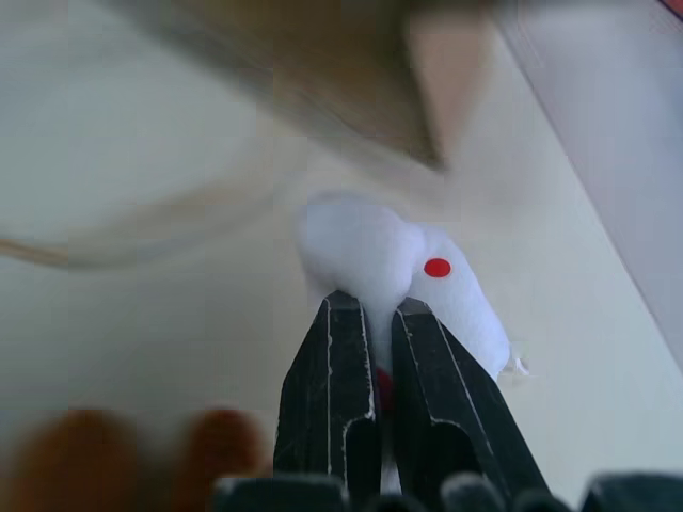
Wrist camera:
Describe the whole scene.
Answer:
Two black gripper jaws pinch a soft white item with a red dot on it above a pale surface. A blurry brown, angular object is at the top, and a thin, curved tan shape is on the left. Two blurry orange-brown rounded shapes are at the lower left.
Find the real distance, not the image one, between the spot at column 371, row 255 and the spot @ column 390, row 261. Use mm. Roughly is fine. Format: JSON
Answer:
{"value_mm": 4}
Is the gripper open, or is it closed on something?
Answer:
The gripper's jaws are closed around a soft white item.
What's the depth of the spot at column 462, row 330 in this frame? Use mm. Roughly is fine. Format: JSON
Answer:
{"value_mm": 100}
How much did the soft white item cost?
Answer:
Can't tell from the photo.
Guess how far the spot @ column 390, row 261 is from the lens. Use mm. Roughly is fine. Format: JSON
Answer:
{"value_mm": 92}
